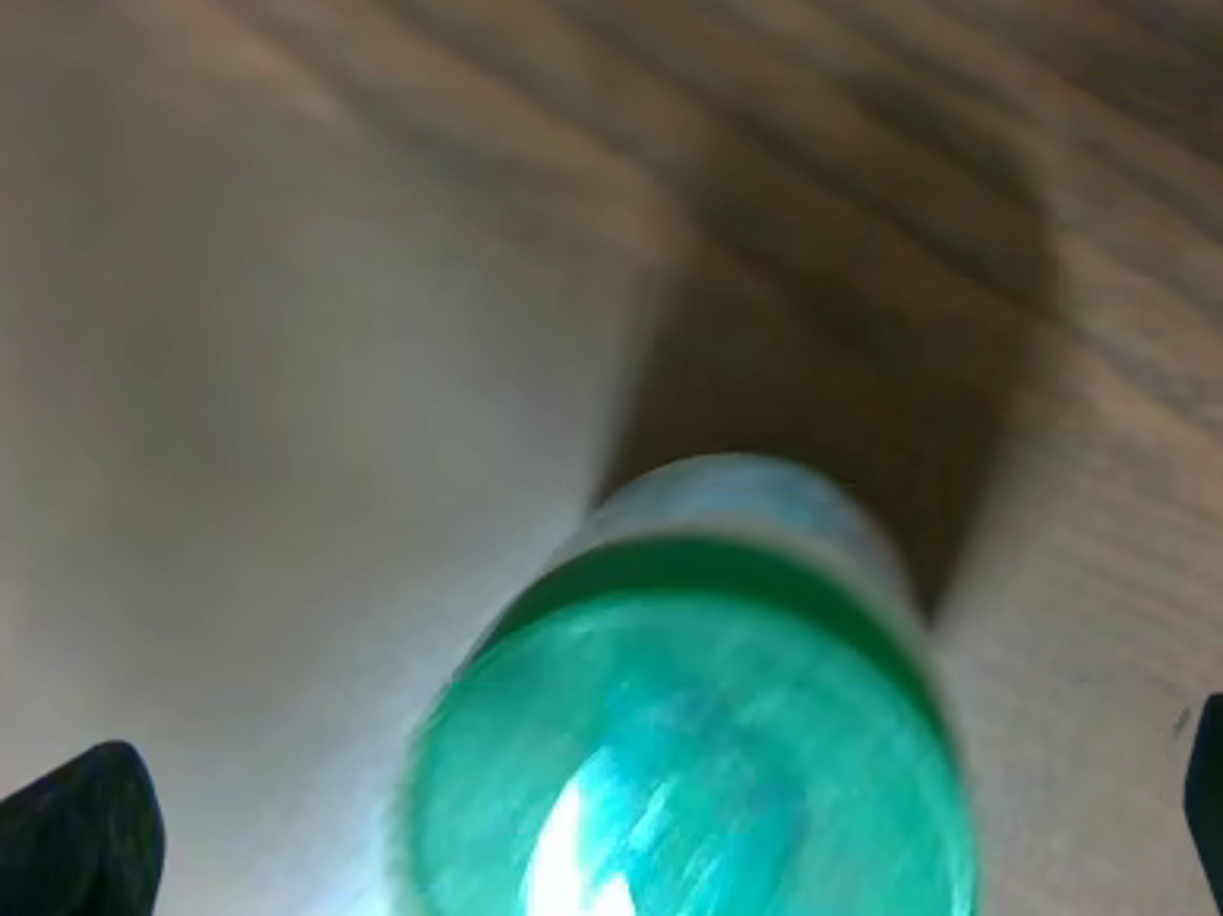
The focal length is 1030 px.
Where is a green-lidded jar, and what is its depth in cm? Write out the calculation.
Pixel: (687, 835)
Edges: (421, 732), (946, 732)
Apparent span = 946 - 421 = 525 px
Real span ≈ 5.9 cm
Distance = focal length × real span / apparent span = 1030 × 5.9 / 525 = 11.6 cm
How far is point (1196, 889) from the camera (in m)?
0.188
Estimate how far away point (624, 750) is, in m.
0.112
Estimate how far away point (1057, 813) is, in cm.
19.0
